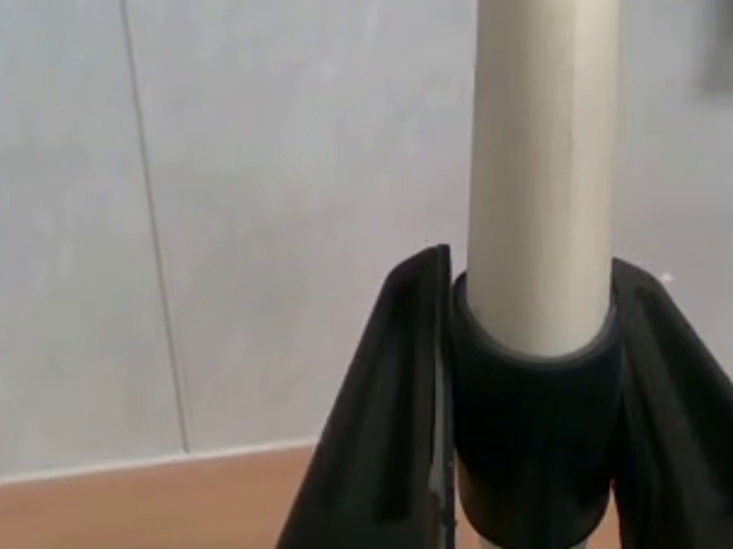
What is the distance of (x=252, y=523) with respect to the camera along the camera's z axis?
0.595 m

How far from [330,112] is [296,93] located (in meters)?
0.028

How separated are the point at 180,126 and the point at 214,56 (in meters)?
0.055

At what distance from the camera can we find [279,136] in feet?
1.955

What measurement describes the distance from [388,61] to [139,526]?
387mm

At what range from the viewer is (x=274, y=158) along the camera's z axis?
60.2cm

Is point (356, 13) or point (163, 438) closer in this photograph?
point (356, 13)

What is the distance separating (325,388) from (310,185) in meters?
0.188

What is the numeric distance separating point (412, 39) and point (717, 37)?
0.257 meters

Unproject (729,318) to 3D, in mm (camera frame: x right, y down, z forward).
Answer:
(371, 44, 766)

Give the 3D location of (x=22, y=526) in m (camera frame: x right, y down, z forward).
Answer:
(-0.248, 0.184, 0.593)

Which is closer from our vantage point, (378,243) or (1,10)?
(1,10)

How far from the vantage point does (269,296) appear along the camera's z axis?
25.74 inches

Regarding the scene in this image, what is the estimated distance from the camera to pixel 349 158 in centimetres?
61.3

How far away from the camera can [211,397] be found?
27.20 inches

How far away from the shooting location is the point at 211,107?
57.7 centimetres

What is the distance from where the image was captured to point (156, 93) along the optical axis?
0.567 meters

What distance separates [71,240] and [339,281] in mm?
203

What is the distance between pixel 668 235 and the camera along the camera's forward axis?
2.306ft

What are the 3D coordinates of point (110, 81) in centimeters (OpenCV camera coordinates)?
(-17.0, -12.9, 55.8)
